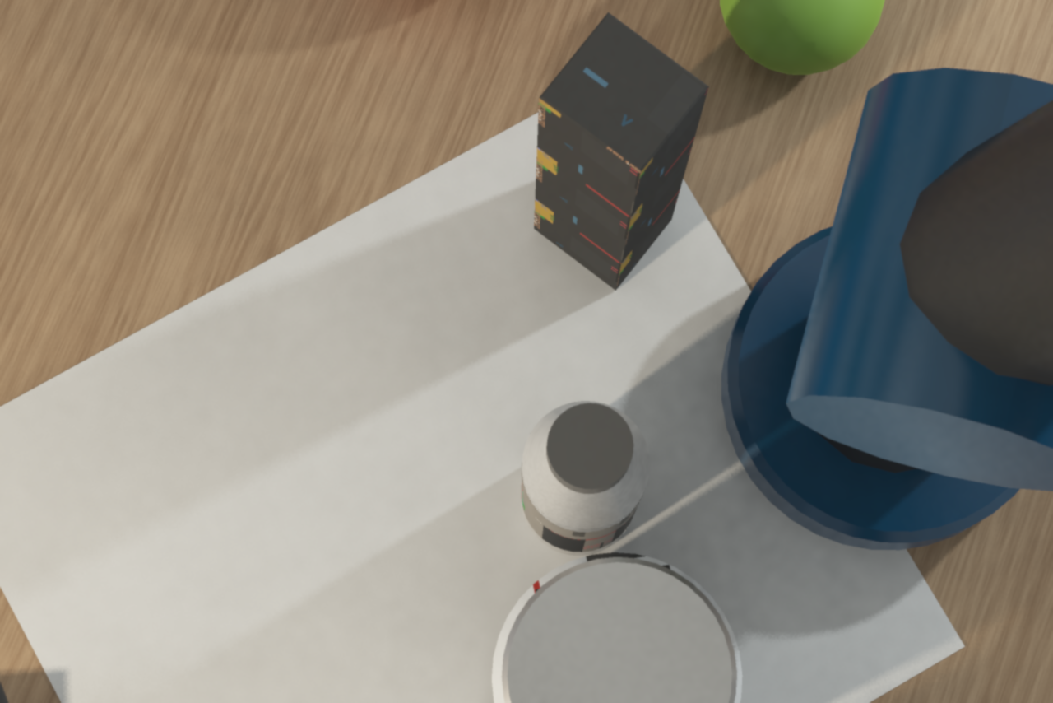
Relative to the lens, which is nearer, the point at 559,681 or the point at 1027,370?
the point at 1027,370

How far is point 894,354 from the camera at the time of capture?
0.69 meters

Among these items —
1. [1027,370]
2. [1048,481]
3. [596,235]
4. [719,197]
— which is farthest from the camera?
[719,197]

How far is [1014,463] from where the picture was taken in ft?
2.35

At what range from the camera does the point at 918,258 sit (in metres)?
0.68

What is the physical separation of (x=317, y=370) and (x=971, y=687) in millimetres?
294

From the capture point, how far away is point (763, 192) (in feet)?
3.10

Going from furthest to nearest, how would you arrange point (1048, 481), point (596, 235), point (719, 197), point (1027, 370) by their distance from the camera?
point (719, 197) → point (596, 235) → point (1048, 481) → point (1027, 370)

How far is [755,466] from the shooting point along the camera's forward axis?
2.918 feet

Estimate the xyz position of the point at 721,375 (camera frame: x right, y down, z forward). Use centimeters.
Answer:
(8.0, 1.0, 92.2)

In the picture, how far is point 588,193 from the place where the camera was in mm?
826

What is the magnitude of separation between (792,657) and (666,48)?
0.852 feet

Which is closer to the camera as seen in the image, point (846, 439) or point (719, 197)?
point (846, 439)

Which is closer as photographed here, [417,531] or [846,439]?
[846,439]

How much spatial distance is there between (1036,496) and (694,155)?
19.8 centimetres

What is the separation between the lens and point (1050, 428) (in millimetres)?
681

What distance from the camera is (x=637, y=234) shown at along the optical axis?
86.8cm

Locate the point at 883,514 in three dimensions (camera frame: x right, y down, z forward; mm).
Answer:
(139, 63, 882)

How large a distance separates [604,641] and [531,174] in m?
0.24

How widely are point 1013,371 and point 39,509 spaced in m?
0.43

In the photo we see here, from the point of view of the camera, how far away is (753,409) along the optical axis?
0.89 m

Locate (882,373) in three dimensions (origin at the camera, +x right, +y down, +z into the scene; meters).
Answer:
(0.108, 0.007, 0.685)

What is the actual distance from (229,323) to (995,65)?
1.115 ft
